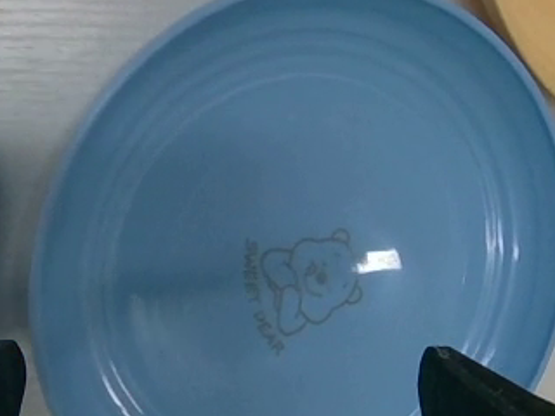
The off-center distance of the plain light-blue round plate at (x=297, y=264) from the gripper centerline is 2.3 centimetres to the right.
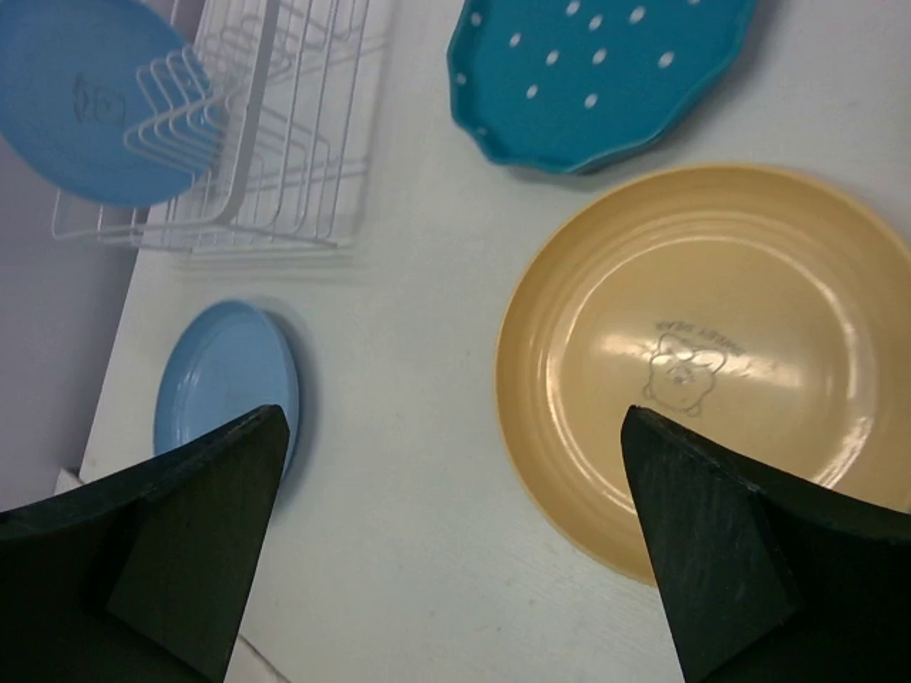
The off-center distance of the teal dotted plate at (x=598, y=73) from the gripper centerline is 8.5 centimetres to the right.
